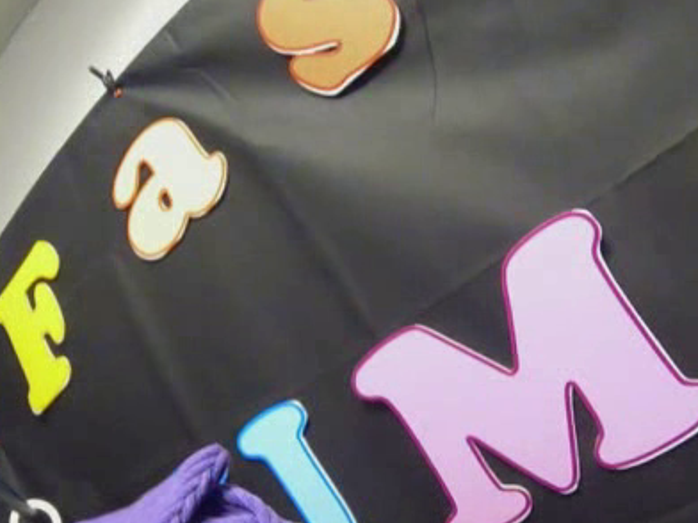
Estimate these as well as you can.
What depth does the camera see the point at [148, 329] at? Answer in mm. Roughly is fine.

approximately 833 millimetres

what is distance of the point at [529, 168] to the camera
Answer in mm. Roughly is fine.

approximately 588 millimetres

Can you tell if the point at [264, 249] is closer to the camera than the point at [469, 305]? Return a boolean.

false

